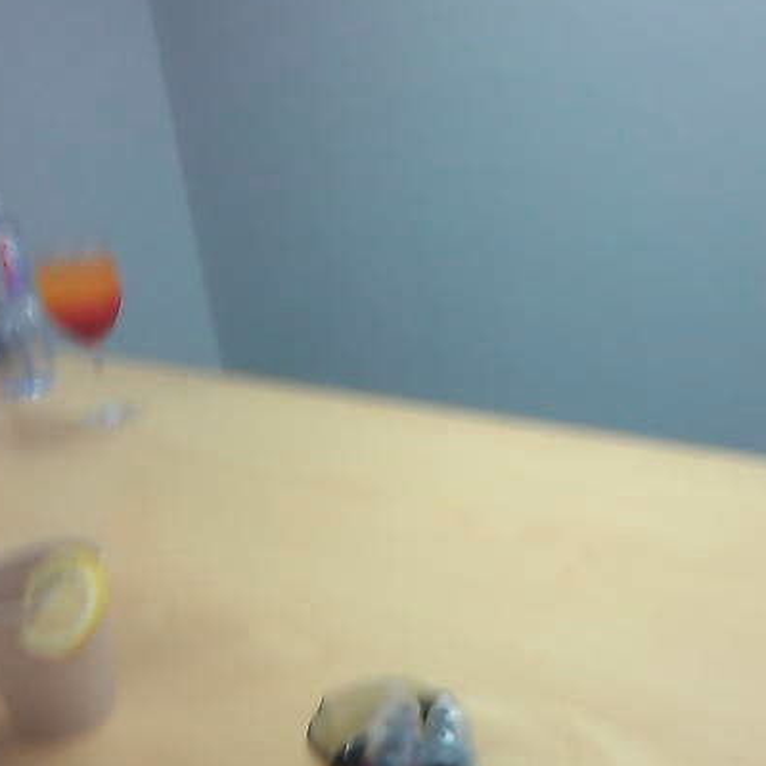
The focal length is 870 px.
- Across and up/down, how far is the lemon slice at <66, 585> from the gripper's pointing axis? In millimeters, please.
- 220 mm left, then 237 mm down
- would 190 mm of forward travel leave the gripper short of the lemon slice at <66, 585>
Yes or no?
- yes
